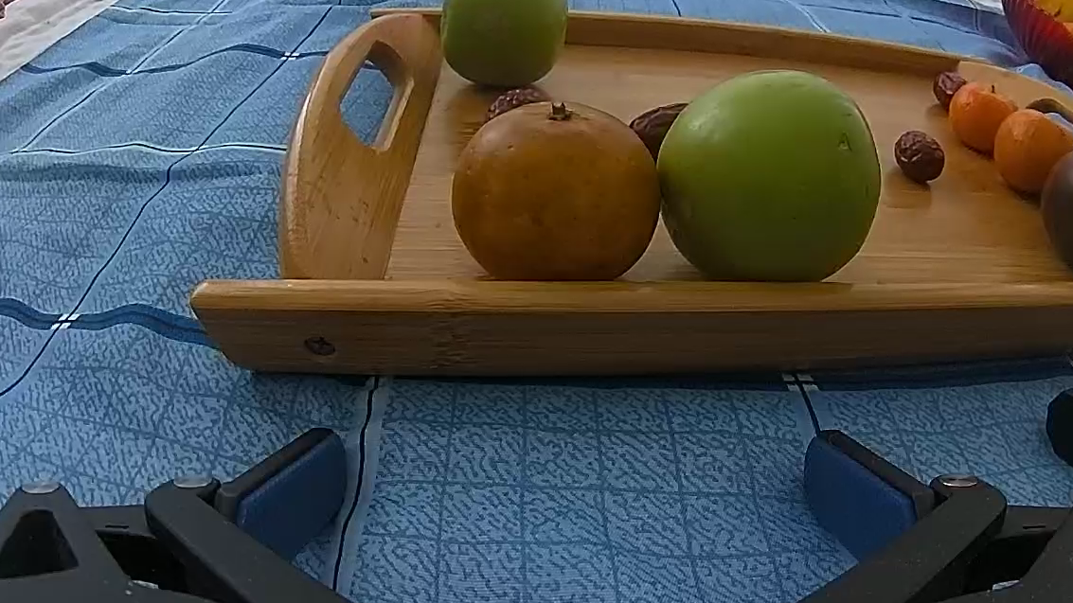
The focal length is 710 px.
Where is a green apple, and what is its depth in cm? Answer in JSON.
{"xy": [770, 178], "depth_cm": 16.4}
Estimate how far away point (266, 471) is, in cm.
10.7
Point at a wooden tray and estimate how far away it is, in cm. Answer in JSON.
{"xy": [370, 225], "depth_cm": 20.0}
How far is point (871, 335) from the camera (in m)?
0.172
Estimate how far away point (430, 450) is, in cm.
14.9
